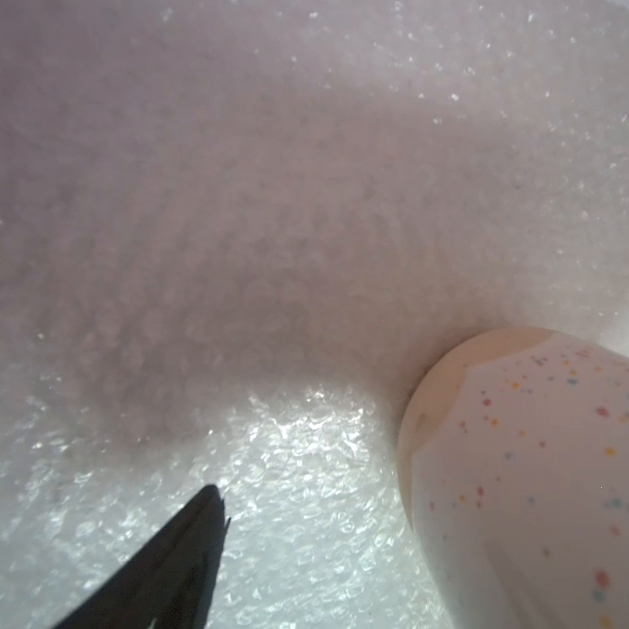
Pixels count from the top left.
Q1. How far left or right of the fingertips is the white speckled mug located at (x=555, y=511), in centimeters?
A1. 3.9 centimeters right.

